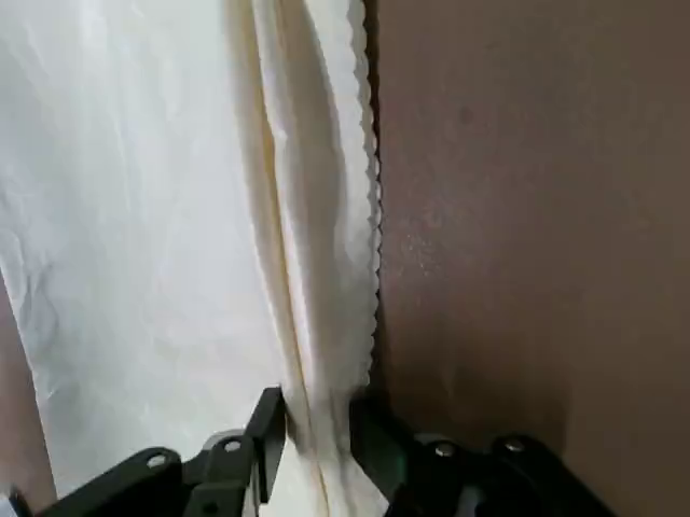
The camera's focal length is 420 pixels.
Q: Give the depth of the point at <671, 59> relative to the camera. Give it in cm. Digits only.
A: 7.9
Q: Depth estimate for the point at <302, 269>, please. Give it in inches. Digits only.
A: 4.9
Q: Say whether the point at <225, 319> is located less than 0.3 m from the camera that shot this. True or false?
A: true
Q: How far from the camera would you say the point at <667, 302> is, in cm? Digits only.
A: 8.7
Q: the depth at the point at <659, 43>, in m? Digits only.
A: 0.079
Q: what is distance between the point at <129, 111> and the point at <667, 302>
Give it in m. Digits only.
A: 0.209
